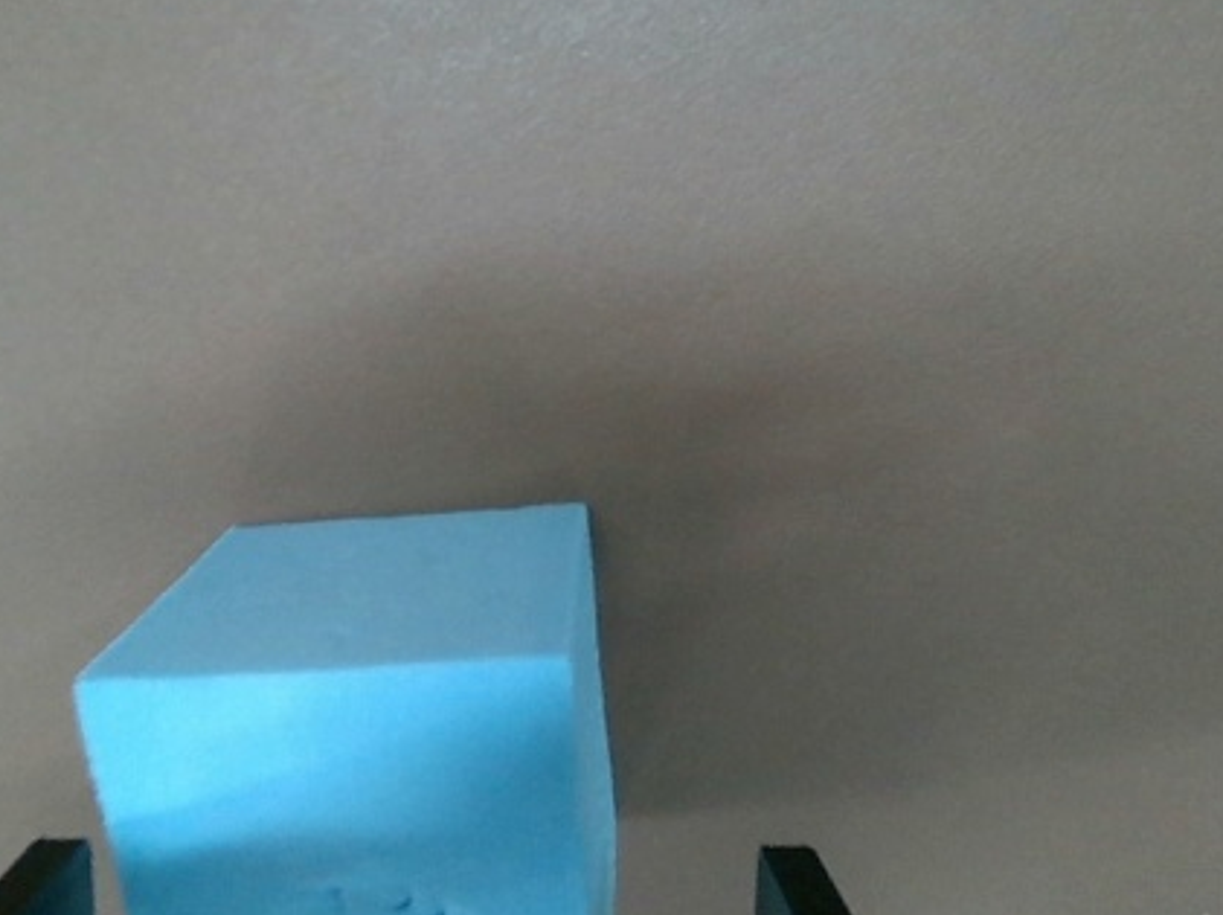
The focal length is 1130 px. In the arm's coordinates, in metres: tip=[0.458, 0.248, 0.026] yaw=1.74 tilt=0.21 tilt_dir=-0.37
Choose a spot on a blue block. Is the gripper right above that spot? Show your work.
Blue block: pixel (361, 808)
Where the gripper would land: (429, 868)
Offset right in the image: about -0.003 m
Offset up in the image: about 0.027 m
Image right, in the arm's axes = (cos(yaw), sin(yaw)) = (cos(1.74), sin(1.74)) = (-0.168, 0.986)
Image up, in the arm's axes = (-sin(yaw), cos(yaw)) = (-0.986, -0.168)
Move = offset right * image right + offset up * image up = -0.003 * (-0.168, 0.986) + 0.027 * (-0.986, -0.168) = (-0.026, -0.007) m
New position = tip + move = (0.458, 0.248) + (-0.026, -0.007) = (0.432, 0.241) m
Distance to move = sqrt((-0.026)^2 + (-0.007)^2) = 0.027 m
Lined up (within 0.02 m)? 0.027 >= 0.02, so no
